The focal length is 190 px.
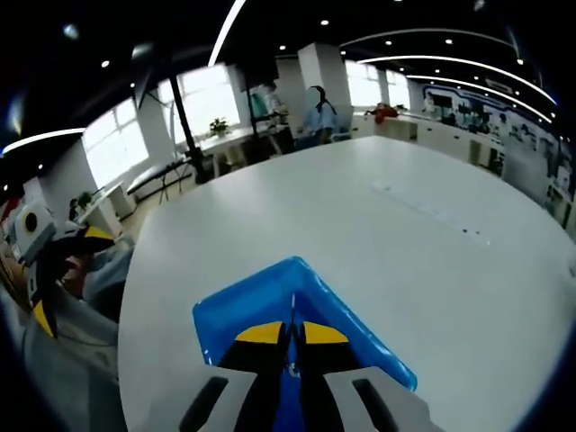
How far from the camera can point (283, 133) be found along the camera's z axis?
2233 mm

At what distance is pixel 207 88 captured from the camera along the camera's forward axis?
2948 millimetres

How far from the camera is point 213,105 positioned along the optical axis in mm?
3222

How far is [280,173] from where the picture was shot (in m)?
0.566

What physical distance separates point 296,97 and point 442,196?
448.5 centimetres

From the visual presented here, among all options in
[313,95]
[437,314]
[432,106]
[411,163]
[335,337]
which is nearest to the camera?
[335,337]

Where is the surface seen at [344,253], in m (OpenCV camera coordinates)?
(0.076, 0.033, 0.261)

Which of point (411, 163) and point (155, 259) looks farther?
point (411, 163)

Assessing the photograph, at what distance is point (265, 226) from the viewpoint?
0.346 meters

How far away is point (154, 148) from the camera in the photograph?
10.015 feet

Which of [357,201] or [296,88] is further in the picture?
[296,88]

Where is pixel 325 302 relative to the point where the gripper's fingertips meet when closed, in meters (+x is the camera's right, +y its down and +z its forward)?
(0.027, 0.004, 0.036)

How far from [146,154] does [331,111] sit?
12.486 feet

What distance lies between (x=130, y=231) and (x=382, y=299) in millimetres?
3329

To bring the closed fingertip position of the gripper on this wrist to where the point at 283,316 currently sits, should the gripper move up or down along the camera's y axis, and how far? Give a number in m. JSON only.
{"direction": "down", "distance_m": 0.032}

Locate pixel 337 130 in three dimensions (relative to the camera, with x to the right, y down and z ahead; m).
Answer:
(0.539, -1.133, 1.913)

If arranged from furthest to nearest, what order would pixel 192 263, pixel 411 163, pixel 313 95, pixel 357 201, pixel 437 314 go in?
pixel 313 95 → pixel 411 163 → pixel 357 201 → pixel 192 263 → pixel 437 314

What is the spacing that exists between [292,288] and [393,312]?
11.9 cm

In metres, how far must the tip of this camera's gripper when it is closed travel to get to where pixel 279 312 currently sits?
0.080

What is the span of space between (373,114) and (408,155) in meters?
2.420

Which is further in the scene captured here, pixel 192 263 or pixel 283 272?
pixel 192 263

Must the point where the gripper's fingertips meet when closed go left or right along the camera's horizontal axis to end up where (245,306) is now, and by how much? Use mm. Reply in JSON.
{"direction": "left", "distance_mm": 52}

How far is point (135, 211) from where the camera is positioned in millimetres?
2909

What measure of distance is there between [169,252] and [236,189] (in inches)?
10.52

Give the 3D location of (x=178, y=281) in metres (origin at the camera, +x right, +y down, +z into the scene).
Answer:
(-0.182, 0.083, 0.263)

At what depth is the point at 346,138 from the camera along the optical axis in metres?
1.922

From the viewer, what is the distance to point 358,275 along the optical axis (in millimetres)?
225
